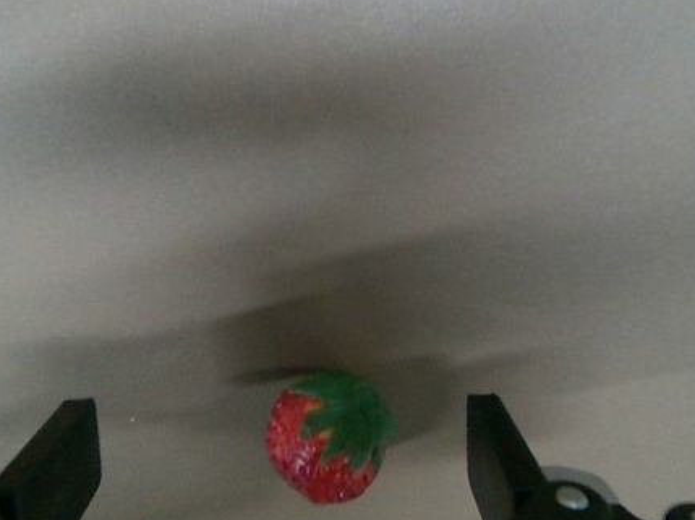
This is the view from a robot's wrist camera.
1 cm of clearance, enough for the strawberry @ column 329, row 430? No
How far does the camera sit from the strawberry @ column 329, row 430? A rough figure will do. ~16 cm
